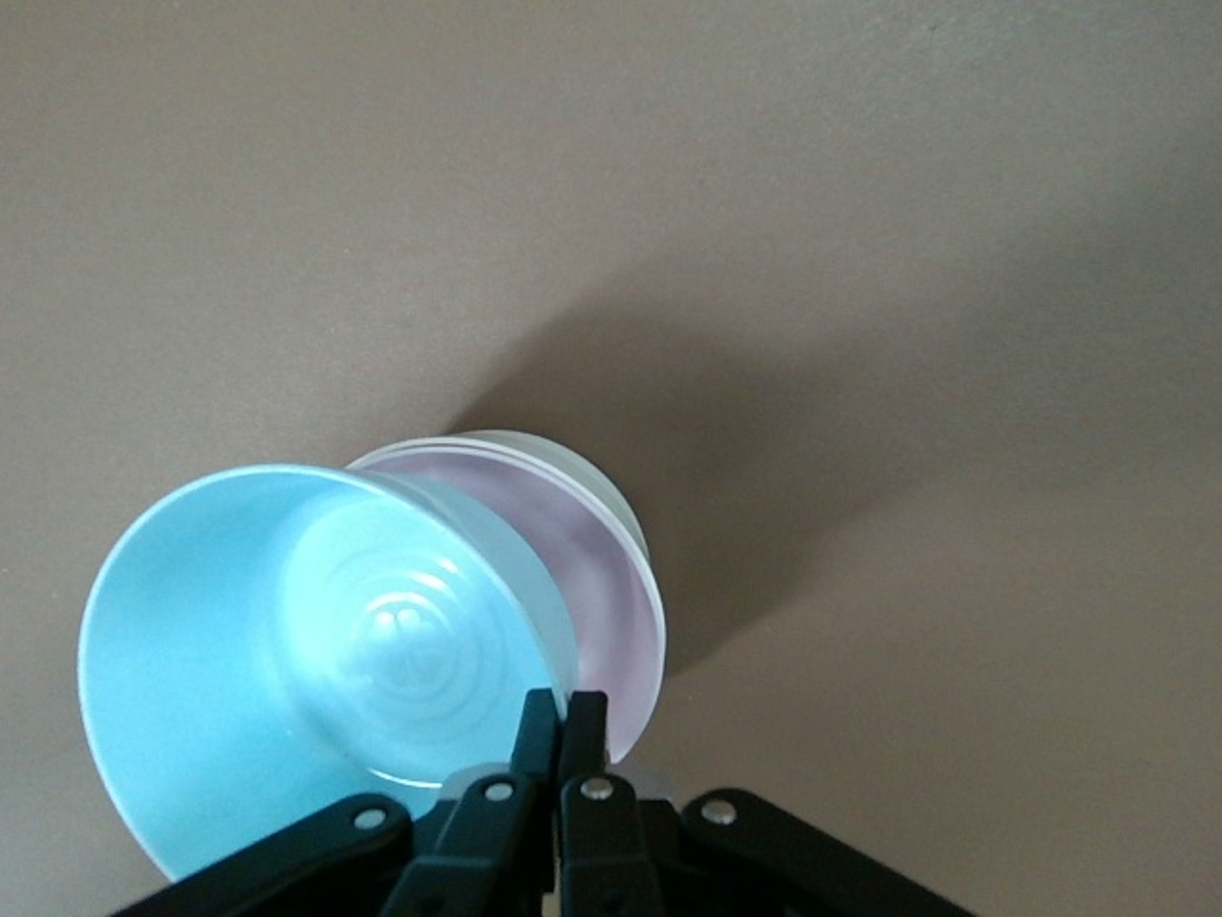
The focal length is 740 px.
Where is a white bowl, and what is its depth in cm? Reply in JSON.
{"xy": [615, 503], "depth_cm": 22.5}
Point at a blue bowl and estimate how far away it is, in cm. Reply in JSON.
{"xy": [308, 652], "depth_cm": 20.1}
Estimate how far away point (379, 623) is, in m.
0.20
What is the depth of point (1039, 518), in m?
0.22
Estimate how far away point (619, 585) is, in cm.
22.1
